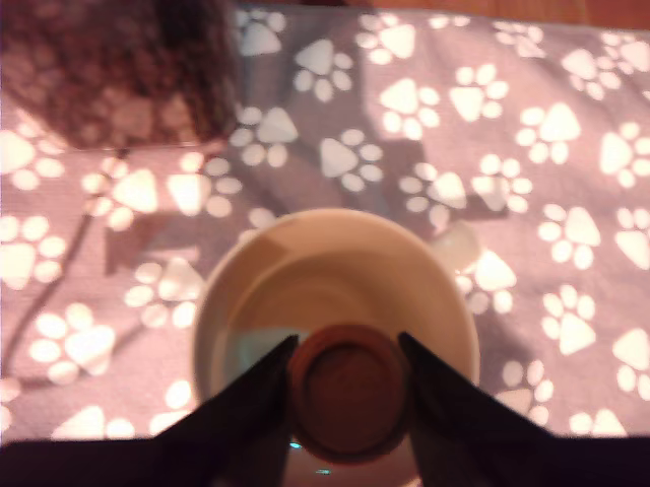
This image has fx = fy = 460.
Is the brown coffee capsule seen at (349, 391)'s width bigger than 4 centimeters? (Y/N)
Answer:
N
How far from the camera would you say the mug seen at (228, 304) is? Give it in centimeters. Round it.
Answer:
15 centimeters
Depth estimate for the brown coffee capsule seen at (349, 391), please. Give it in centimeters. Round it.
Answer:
10 centimeters
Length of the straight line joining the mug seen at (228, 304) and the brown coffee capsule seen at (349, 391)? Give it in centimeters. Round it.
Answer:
7 centimeters
